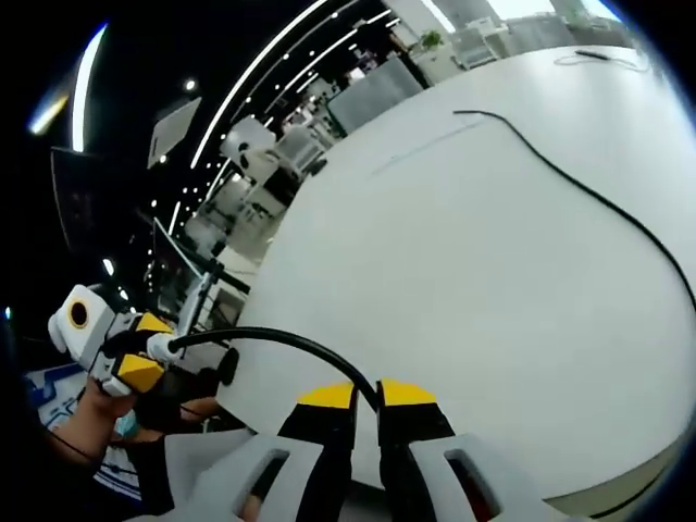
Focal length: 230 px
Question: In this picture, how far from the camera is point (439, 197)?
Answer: Roughly 0.321 m

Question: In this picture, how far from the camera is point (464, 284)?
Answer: Roughly 0.221 m

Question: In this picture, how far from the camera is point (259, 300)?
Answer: Roughly 0.565 m

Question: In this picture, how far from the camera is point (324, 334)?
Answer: Roughly 0.323 m

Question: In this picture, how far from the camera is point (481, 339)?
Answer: Roughly 0.179 m

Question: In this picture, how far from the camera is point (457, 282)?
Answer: Roughly 0.229 m

